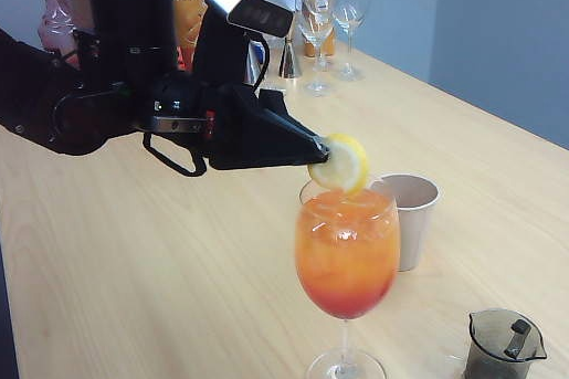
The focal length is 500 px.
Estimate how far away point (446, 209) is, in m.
0.679
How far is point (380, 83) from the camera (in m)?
1.059
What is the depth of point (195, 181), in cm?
74.7
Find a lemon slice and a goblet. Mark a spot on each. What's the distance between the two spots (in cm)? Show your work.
Lemon slice: at (341, 162), depth ≈ 35.0 cm
Goblet: at (347, 264), depth ≈ 33.0 cm
Gap in the image plane ≈ 7.0 cm
Depth gap = 35.0 − 33.0 = 2.0 cm
Distance = √(gap in the image plane² + depth gap²) = √(7.0² + 2.0²) = 7.3 cm
